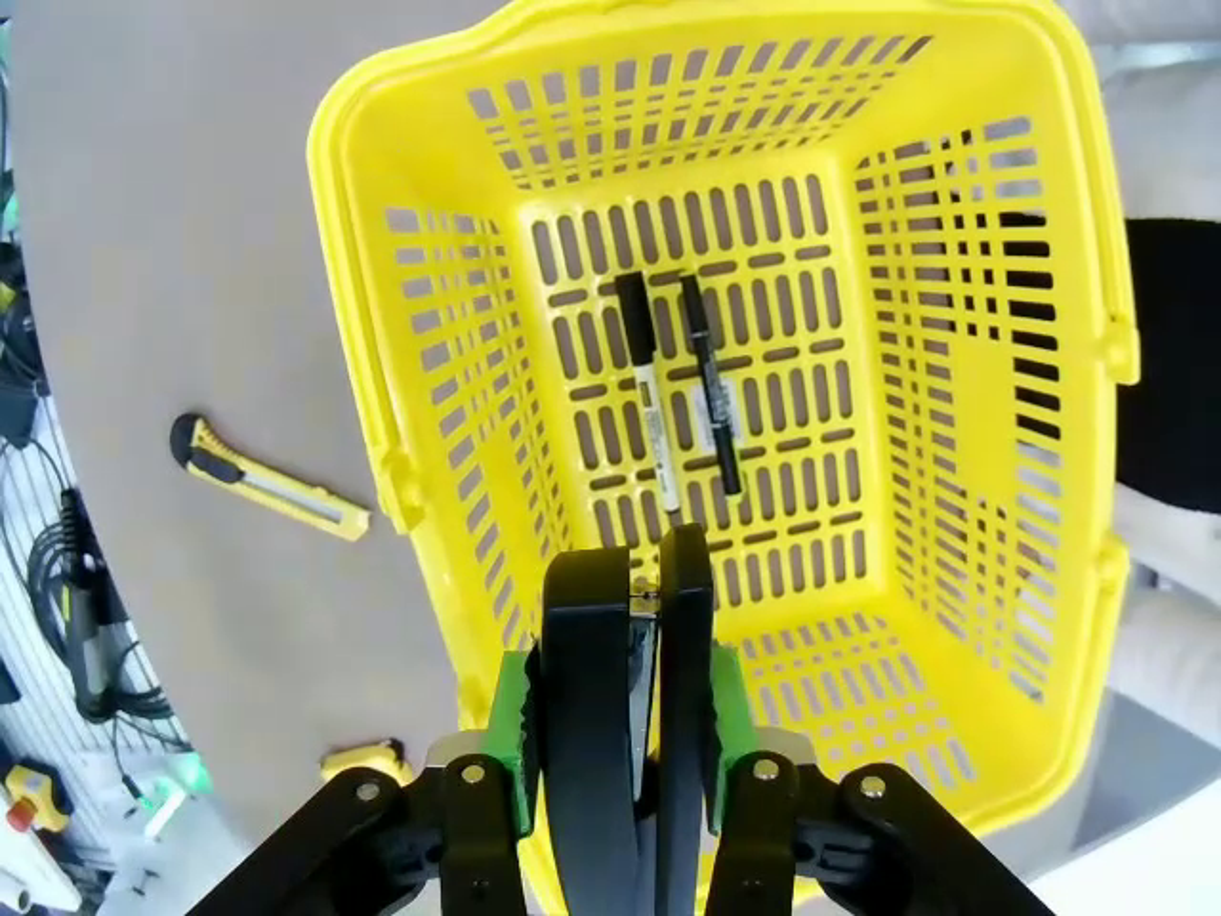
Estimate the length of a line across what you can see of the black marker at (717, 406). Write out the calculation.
Physical span: about 12.4 cm
Edges: (687, 275), (737, 493)
Span in the image = sqrt((737 - 687)^2 + (493 - 275)^2) = 224 px
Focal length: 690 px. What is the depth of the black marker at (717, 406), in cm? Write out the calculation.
Depth = focal length * physical span / span in the image = 690 * 12.4 / 224 = 38.2 cm
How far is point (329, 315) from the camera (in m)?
0.371
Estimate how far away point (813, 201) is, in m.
0.356
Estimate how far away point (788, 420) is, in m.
0.390
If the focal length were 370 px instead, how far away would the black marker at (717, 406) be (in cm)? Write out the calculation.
Depth = focal length * physical span / span in the image = 370 * 12.4 / 224 = 20.5 cm
